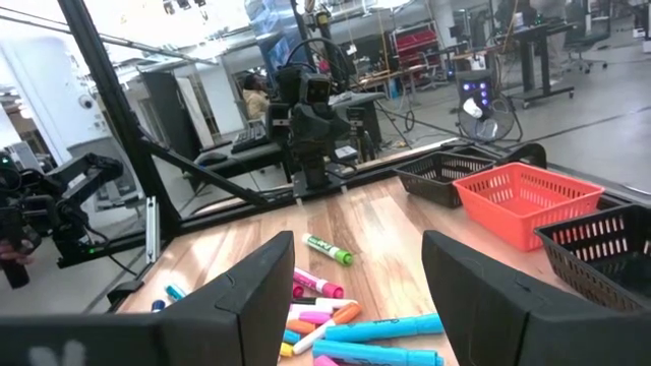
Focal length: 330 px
Reading the picture as a north-up map, is the green-capped marker at (321,245) further north than the light blue marker at (295,339)?
=> yes
A shout from the camera bounces off each object. Which of the green-capped marker at (321,245) or the light blue marker at (295,339) sends its echo back quicker?
=> the light blue marker
If you crop this photo from the top edge downward, is the green-capped marker at (321,245) the last of the two to be cut away, compared with the light blue marker at (295,339)?
=> no
